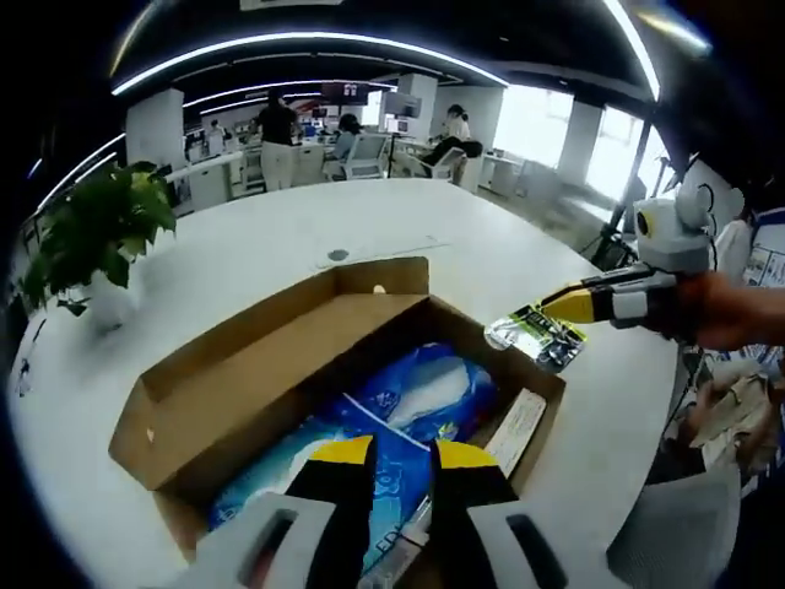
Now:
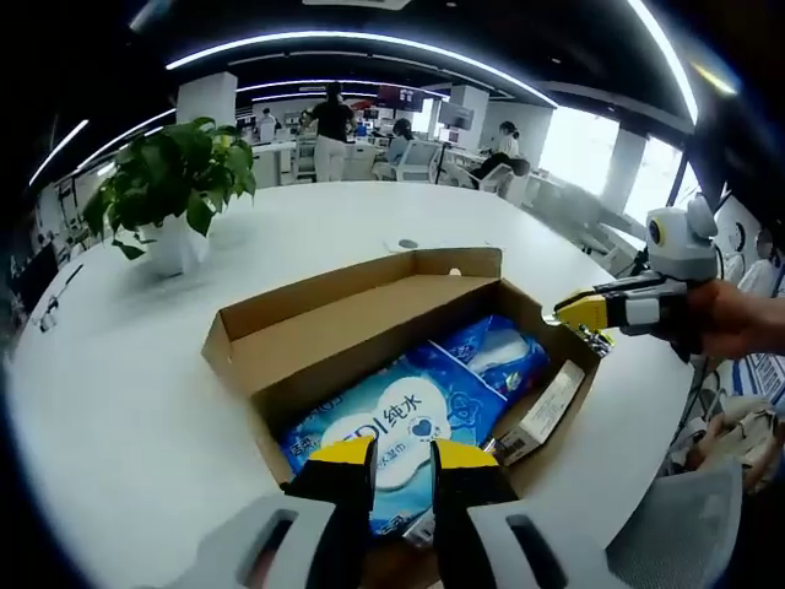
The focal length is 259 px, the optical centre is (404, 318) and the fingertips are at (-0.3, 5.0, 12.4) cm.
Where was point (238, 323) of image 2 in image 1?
[162, 382]
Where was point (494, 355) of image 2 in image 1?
[424, 399]
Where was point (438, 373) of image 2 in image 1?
[354, 432]
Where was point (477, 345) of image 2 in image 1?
[400, 390]
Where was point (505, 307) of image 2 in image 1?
[440, 329]
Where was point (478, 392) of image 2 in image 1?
[402, 452]
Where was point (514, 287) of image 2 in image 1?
[447, 305]
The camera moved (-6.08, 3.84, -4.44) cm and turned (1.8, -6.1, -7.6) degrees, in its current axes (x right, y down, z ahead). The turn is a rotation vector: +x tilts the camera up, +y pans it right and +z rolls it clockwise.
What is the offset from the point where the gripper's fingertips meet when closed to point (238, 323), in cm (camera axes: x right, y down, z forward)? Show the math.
In image 1: (162, 382)
Lens distortion: too large to triangulate
Estimated depth ≈ 24.8 cm
Right of the camera ≈ -18.6 cm
Down from the camera ≈ 0.5 cm
Offset = (right, down, depth) − fingertips = (-18.6, 0.5, 24.8) − (-0.3, 5.0, 12.4) = (-18.3, -4.5, 12.4) cm
Is that point where the fingertips would close? no
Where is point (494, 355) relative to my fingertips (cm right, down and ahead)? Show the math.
In image 1: (424, 399)
Lens distortion: small
Without the rotation = (424, 399) rotated by (-1.8, 6.1, 7.6) degrees = (441, 413)
Disparity in y = 413 − 355 = 58 px
Pixels from centre = 413 − 318 = 95 px
Depth = (focal length × move down − pixels from centre × move ahead) / disparity = (259 × 3.84 − 95 × (-4.44)) / 58 = (994.56 − (-421.8)) / 58 = 1416.36 / 58 = 24.4 cm
Right of the camera ≈ 9.0 cm
Down from the camera ≈ 3.6 cm
Offset = (right, down, depth) − fingertips = (9.0, 3.6, 24.4) − (-0.3, 5.0, 12.4) = (9.3, -1.4, 12.0) cm
Is that point where the fingertips would close? no
